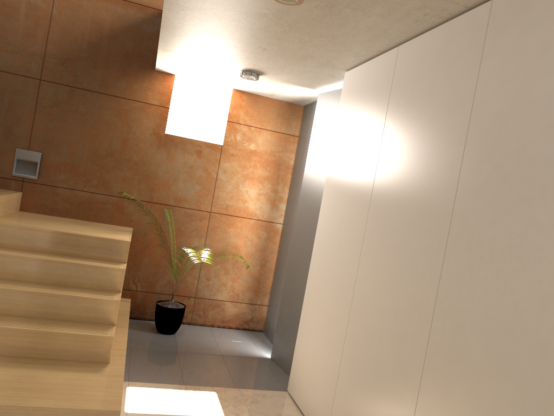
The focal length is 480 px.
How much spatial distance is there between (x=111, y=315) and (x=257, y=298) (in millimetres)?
2091

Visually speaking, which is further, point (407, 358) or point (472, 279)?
point (407, 358)

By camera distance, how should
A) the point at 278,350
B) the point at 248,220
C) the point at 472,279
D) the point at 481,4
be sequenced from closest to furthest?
the point at 472,279, the point at 481,4, the point at 278,350, the point at 248,220

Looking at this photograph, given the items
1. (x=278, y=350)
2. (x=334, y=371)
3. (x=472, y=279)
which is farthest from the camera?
(x=278, y=350)

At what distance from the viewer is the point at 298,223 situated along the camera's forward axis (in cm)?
439

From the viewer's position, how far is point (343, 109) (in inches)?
140

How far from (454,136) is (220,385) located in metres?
2.55

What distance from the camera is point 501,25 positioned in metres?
2.03

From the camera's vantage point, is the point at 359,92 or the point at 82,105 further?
the point at 82,105

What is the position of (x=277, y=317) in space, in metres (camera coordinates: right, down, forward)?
(0.00, 1.12, 4.91)

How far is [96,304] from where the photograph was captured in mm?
3373

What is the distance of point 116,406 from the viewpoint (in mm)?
2623

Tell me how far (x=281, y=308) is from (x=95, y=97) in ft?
8.89

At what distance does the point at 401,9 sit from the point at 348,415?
2210mm

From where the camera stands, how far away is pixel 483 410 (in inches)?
69.5

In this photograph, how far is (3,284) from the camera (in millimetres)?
3287

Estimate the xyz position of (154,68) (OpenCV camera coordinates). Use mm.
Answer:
(-1226, -1393, 4799)

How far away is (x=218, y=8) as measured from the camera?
112 inches

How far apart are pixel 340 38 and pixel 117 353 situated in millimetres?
2604

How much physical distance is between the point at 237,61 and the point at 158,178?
5.18 ft

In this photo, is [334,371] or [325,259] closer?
[334,371]

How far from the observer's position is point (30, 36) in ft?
14.7

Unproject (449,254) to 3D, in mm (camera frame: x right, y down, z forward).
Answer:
(756, 205, 2105)
